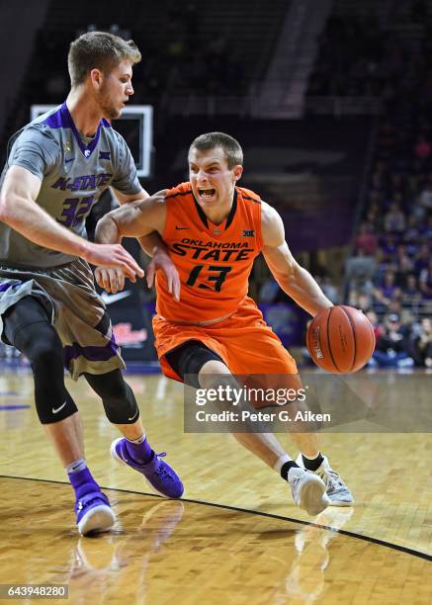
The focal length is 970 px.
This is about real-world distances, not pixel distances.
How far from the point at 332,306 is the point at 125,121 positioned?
8111 millimetres

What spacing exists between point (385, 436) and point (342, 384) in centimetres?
474

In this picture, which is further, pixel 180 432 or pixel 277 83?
pixel 277 83

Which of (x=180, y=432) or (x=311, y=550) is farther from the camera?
(x=180, y=432)

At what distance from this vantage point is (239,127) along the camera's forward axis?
64.8ft

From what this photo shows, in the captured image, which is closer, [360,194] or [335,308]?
[335,308]

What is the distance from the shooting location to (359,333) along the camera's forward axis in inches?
183

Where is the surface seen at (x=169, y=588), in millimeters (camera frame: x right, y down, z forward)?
(-152, 936, 3162)

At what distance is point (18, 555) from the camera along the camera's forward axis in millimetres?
3559

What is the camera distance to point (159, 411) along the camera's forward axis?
890 cm

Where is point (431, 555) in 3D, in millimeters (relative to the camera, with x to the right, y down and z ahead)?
(806, 945, 3617)

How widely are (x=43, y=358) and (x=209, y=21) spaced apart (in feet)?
63.6

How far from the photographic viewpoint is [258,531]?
13.2 ft

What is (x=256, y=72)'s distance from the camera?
21156 millimetres

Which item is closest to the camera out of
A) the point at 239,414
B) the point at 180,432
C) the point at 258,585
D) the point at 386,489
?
the point at 258,585

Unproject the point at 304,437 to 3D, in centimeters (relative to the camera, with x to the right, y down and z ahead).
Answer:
(43, 65, 469)

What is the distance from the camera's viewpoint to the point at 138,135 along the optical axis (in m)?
12.3

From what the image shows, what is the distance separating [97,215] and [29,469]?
7.66m

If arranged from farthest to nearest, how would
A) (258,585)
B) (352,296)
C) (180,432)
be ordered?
(352,296) → (180,432) → (258,585)

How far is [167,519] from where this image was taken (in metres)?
4.25

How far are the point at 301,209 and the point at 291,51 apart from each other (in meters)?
4.46

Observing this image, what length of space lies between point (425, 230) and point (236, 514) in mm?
13507

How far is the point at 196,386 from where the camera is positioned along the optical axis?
4.40m
